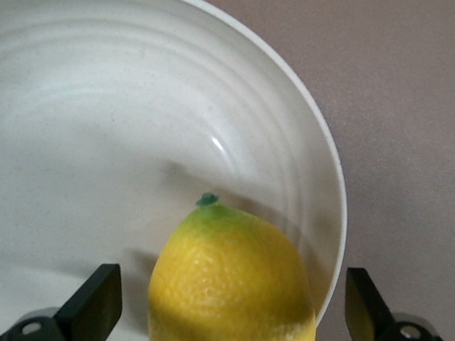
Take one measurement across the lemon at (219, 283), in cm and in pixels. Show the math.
True size ≈ 5.7 cm
Edge pixels: (149, 283), (309, 283)
Apparent size = 309 - 149 = 160 px
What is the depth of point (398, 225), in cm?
19.7
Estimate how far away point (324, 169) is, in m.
0.155
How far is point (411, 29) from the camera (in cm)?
17.7
